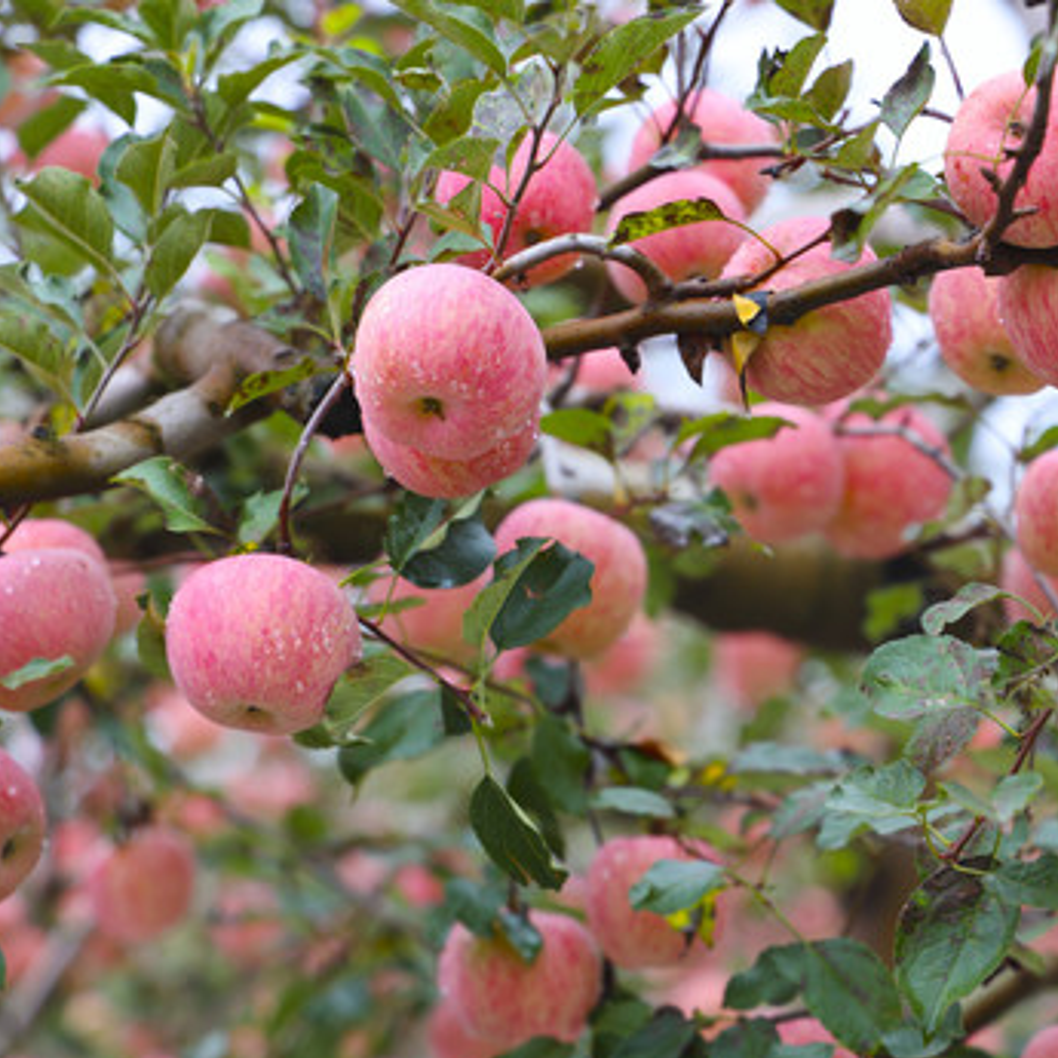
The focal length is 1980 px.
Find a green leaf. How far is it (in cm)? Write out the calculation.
Position in the image: (952, 943)
Edges: (918, 1013), (979, 878)
Span in pixels = √((979 - 918)² + (1013 - 878)²) = 148 px
Physical span ≈ 5.9 cm
Distance = focal length · physical span / span in pixels = 1980 · 5.9 / 148 = 78.9 cm
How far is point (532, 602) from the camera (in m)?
0.925
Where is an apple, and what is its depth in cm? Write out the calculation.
Position in the image: (449, 363)
Edges: (378, 292), (519, 440)
Span in pixels = √((519 - 378)² + (440 - 292)²) = 204 px
Physical span ≈ 8.3 cm
Distance = focal length · physical span / span in pixels = 1980 · 8.3 / 204 = 80.6 cm
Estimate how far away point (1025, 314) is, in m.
0.832
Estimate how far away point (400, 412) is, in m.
0.814
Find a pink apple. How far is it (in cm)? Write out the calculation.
Position in the image: (262, 642)
Edges: (167, 630), (360, 654)
Span in pixels = √((360 - 167)² + (654 - 630)²) = 194 px
Physical span ≈ 8.2 cm
Distance = focal length · physical span / span in pixels = 1980 · 8.2 / 194 = 83.7 cm
